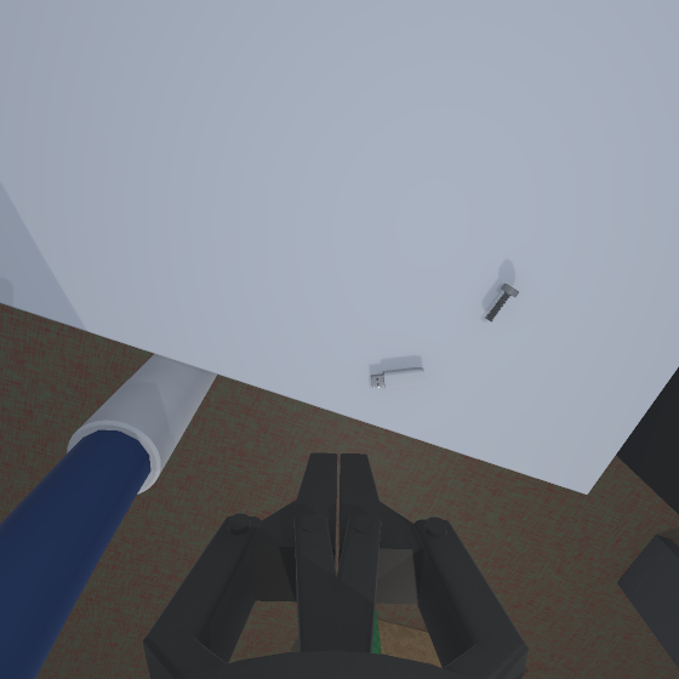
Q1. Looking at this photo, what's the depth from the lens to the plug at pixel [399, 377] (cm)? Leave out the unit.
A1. 40.5

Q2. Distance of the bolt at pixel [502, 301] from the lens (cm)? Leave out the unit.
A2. 38.0

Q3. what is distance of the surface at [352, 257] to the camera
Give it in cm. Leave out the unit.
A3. 37.4

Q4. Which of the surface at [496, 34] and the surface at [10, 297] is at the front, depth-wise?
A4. surface at [496, 34]

